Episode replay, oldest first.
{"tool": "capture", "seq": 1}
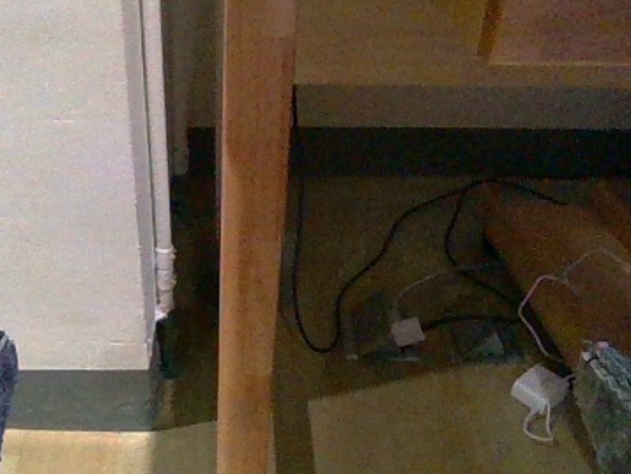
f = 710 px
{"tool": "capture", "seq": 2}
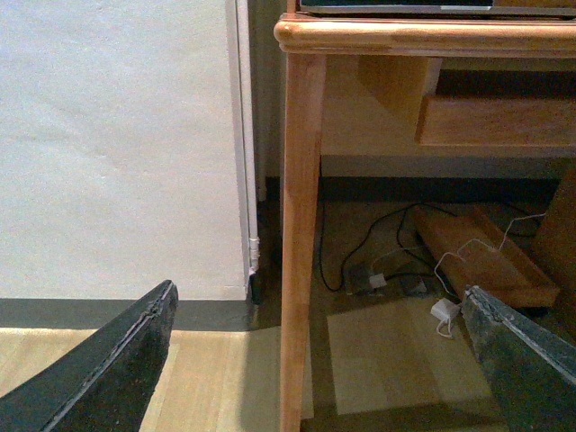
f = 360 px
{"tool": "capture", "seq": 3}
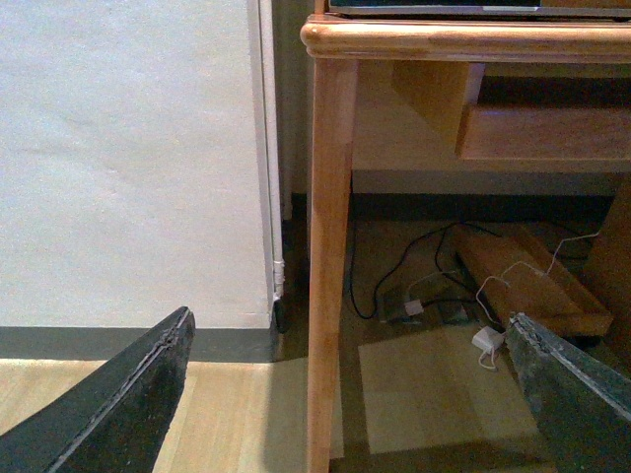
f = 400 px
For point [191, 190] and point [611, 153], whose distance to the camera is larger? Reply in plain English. Point [191, 190] lies farther out.
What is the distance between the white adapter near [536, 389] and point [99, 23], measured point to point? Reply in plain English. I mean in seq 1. approx 0.789 metres
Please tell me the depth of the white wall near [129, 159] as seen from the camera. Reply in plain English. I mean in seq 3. I'd say 0.690 metres.
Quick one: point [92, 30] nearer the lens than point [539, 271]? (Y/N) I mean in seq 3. Y
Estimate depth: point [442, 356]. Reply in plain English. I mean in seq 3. That's 0.995 metres.
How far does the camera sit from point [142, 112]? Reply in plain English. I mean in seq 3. The camera is 0.648 metres from point [142, 112].
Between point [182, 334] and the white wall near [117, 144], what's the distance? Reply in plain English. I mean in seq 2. Straight line: 0.530 metres.
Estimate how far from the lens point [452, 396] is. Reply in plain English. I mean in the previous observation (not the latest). Around 0.816 metres.
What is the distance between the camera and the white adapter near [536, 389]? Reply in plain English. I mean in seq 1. The white adapter near [536, 389] sits about 1.065 metres away.
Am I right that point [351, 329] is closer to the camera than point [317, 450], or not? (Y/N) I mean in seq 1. N
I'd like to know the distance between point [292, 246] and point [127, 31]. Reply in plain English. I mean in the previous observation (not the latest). Looks like 0.458 metres.
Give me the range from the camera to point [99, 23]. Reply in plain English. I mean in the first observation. About 0.650 metres from the camera.
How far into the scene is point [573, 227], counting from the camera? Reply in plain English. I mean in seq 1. Depth: 1.360 metres.
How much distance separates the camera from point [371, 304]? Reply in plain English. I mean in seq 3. 1.175 metres or so.
